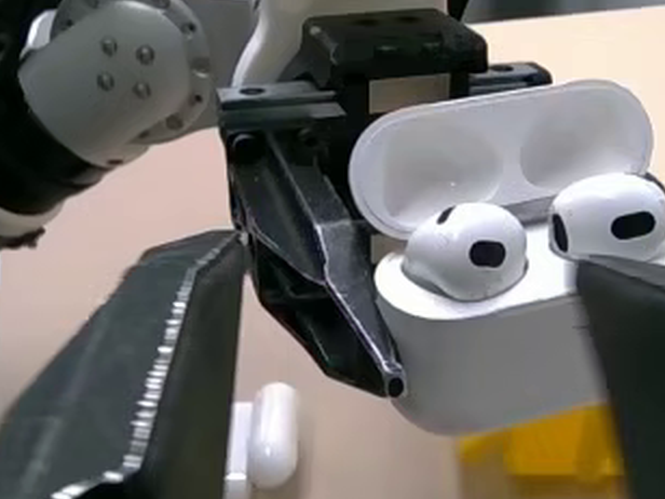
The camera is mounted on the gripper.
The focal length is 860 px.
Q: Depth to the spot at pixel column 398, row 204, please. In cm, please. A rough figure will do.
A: 14
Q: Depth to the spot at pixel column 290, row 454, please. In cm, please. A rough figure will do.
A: 36
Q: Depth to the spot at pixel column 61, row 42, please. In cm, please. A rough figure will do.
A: 27
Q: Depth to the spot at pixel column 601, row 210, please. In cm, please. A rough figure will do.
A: 13
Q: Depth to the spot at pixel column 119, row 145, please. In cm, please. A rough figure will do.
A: 30
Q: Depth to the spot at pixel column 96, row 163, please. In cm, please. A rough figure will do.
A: 30
